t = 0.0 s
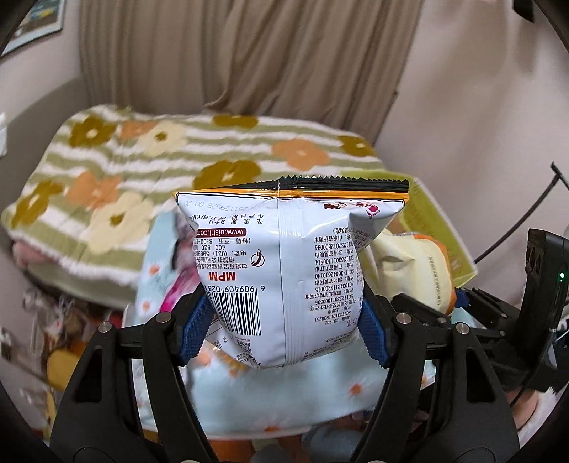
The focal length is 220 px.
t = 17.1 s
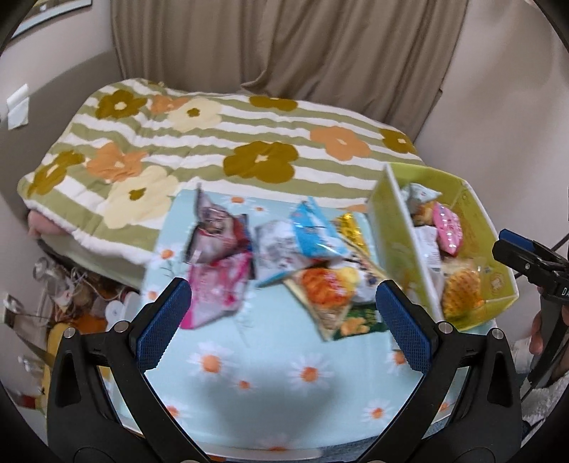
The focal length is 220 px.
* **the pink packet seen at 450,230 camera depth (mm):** 345
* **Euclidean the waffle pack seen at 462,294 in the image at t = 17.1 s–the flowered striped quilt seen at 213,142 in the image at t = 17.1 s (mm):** 905
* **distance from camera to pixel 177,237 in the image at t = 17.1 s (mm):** 341
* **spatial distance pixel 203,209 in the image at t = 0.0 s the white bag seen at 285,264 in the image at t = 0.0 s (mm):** 39
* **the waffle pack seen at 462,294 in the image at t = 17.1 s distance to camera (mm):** 257
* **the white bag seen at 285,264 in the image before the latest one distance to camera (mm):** 81
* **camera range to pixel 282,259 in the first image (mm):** 80
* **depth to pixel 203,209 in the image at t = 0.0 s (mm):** 85
